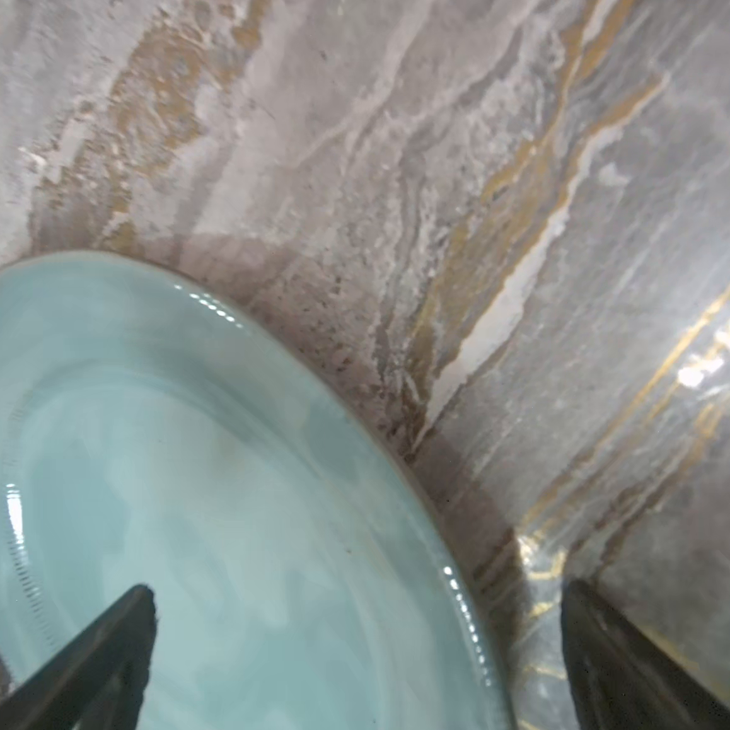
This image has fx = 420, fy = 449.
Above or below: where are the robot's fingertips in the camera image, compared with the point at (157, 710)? above
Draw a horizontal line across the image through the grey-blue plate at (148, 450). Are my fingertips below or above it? below
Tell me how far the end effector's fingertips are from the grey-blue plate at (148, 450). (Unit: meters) about 0.078 meters
